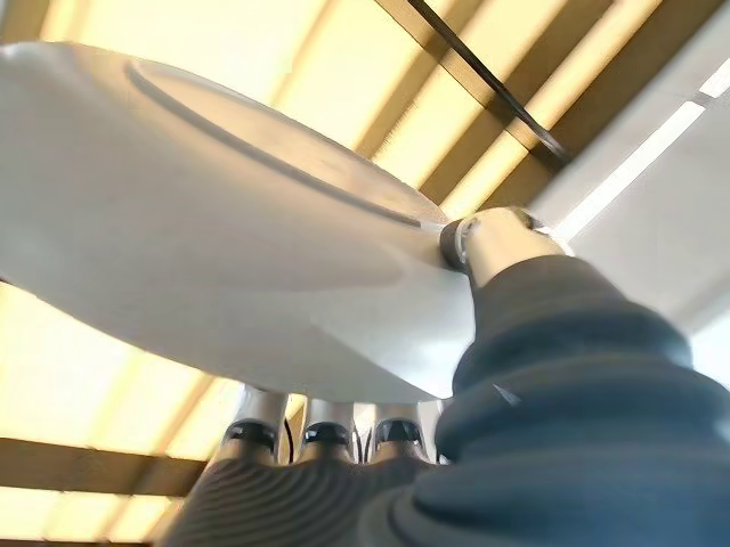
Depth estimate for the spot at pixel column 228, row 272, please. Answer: Looks like 7.0 centimetres.
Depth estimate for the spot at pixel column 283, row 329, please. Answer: Looks like 7.3 centimetres.
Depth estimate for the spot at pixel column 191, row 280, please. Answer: Looks like 6.8 centimetres.
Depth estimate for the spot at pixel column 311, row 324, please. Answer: Looks like 7.5 centimetres.
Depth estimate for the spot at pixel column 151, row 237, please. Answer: Looks like 6.7 centimetres.
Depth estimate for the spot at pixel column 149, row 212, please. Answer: Looks like 6.7 centimetres.
